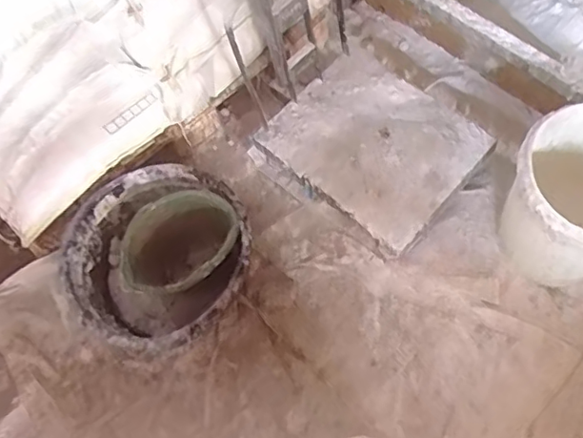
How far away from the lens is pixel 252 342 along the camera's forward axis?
1.408 meters

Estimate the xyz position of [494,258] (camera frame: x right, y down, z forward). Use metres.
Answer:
(0.521, 0.100, 1.432)

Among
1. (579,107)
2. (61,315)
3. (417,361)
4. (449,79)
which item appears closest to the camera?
(579,107)

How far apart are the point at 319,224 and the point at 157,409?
0.586m

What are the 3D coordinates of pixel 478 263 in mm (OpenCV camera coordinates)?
(478, 114, 1429)

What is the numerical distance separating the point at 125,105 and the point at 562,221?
3.388 ft

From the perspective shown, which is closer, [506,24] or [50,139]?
[50,139]

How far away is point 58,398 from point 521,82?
1438 mm

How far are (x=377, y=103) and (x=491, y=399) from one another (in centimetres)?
79.3

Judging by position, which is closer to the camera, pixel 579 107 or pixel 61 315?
pixel 579 107

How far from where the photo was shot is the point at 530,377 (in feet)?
4.230

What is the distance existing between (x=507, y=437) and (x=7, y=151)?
1.246 m

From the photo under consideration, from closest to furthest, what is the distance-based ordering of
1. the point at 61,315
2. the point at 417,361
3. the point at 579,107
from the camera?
the point at 579,107 → the point at 417,361 → the point at 61,315

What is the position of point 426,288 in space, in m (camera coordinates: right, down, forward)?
(0.337, 0.173, 1.411)

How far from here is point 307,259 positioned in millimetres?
1481

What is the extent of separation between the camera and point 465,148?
56.17 inches

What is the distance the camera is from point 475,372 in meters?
1.298

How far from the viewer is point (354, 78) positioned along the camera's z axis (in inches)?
64.69

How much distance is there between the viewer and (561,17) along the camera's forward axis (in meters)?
1.460

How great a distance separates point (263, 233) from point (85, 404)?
0.574 metres

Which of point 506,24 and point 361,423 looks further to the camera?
point 506,24

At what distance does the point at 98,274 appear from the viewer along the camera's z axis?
1467mm

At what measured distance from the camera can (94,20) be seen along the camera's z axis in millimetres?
1227
